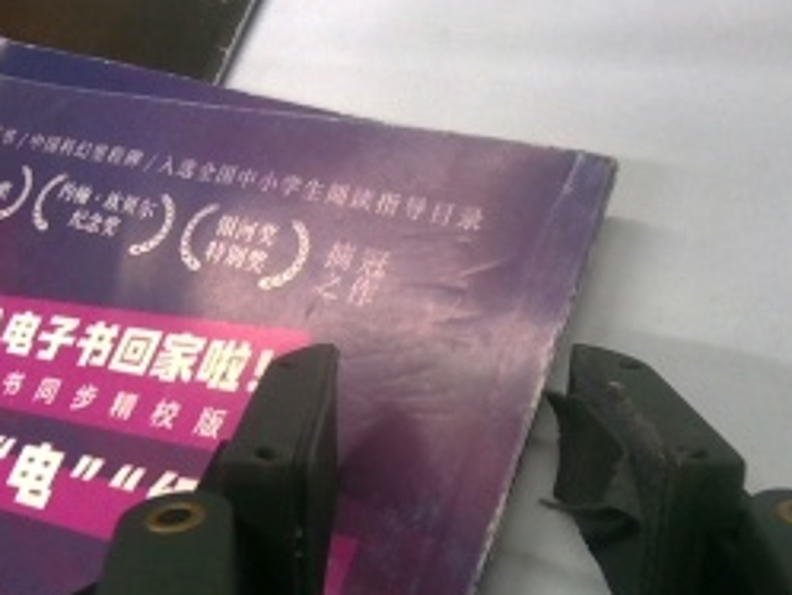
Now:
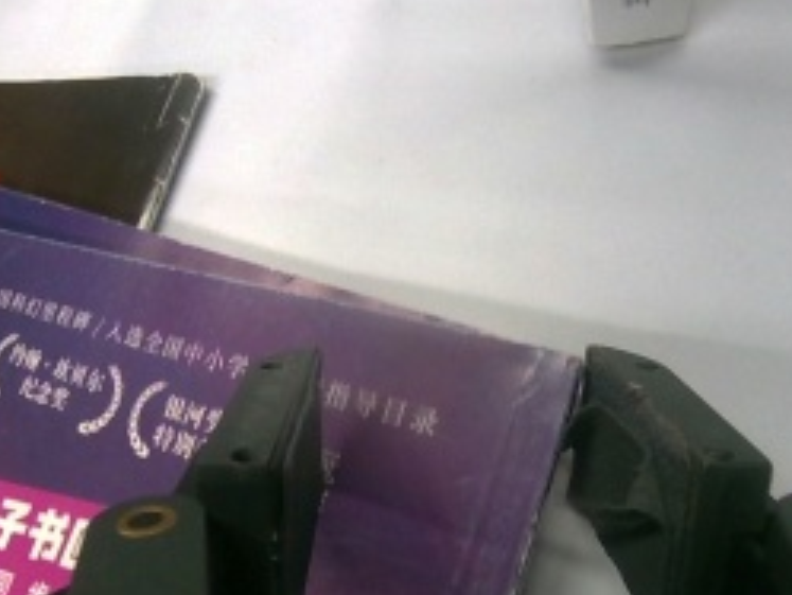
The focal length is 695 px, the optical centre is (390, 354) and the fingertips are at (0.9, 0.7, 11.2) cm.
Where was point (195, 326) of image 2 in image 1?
[249, 154]
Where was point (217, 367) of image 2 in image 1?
[271, 187]
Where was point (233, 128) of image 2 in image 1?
[297, 7]
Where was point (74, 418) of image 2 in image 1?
[125, 242]
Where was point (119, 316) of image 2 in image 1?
[171, 152]
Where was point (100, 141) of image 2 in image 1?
[162, 15]
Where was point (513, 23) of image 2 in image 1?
out of view
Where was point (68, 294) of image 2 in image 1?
[119, 136]
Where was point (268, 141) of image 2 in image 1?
[332, 17]
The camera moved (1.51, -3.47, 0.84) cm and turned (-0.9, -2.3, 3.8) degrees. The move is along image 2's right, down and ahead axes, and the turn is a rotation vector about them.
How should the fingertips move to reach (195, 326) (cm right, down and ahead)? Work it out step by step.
Same point in image 1: (249, 154)
Lens distortion: small
Without the rotation = (249, 154) rotated by (0.9, 2.3, -3.8) degrees = (264, 153)
Disparity in y = 153 − 326 = -173 px
Pixels from centre = 153 − 354 = -201 px
Depth = (focal length × move down − pixels from centre × move ahead) / disparity = (695 × (-3.47) − (-201) × 0.84) / (-173) = (-2411.65 − (-168.84)) / (-173) = -2242.81 / (-173) = 13.0 cm
Right of the camera = (x − centre x) × depth / focal length = (195 − 390) × 13.0 / 695 = -3.6 cm
Down from the camera = (y − centre y) × depth / focal length = (326 − 354) × 13.0 / 695 = -0.5 cm
From the fingertips = (right, down, depth) − fingertips = (-3.6, -0.5, 13.0) − (0.9, 0.7, 11.2) = (-4.5, -1.2, 1.8) cm
Would closing now pinch that exact spot? no
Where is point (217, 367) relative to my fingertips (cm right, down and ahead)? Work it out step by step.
Same point in image 1: (271, 187)
Lens distortion: small
Without the rotation = (271, 187) rotated by (0.9, 2.3, -3.8) degrees = (288, 184)
Disparity in y = 184 − 367 = -183 px
Pixels from centre = 184 − 354 = -170 px
Depth = (focal length × move down − pixels from centre × move ahead) / disparity = (695 × (-3.47) − (-170) × 0.84) / (-183) = (-2411.65 − (-142.8)) / (-183) = -2268.85 / (-183) = 12.4 cm
Right of the camera = (x − centre x) × depth / focal length = (217 − 390) × 12.4 / 695 = -3.1 cm
Down from the camera = (y − centre y) × depth / focal length = (367 − 354) × 12.4 / 695 = 0.2 cm
From the fingertips = (right, down, depth) − fingertips = (-3.1, 0.2, 12.4) − (0.9, 0.7, 11.2) = (-4.0, -0.5, 1.2) cm
Would closing now pinch that exact spot? maybe
